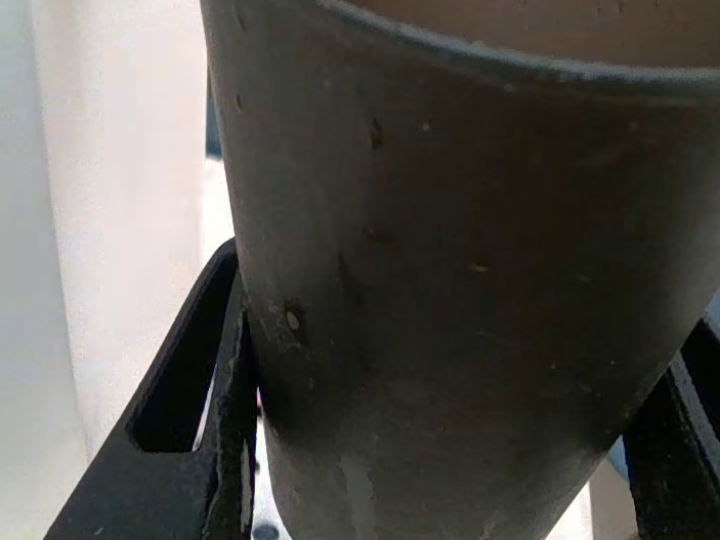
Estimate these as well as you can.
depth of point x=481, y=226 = 0.074 m
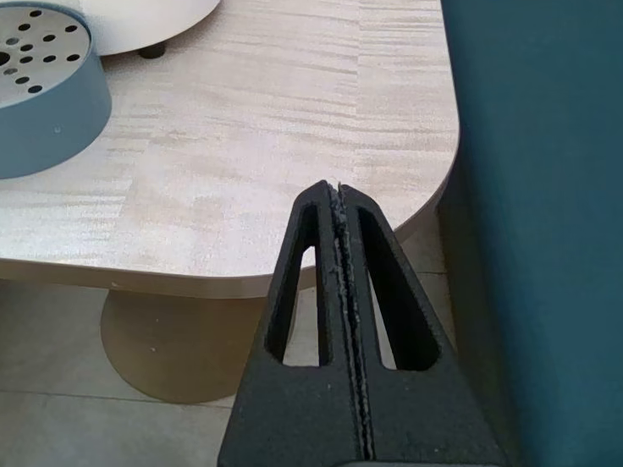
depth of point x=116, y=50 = 0.385 m
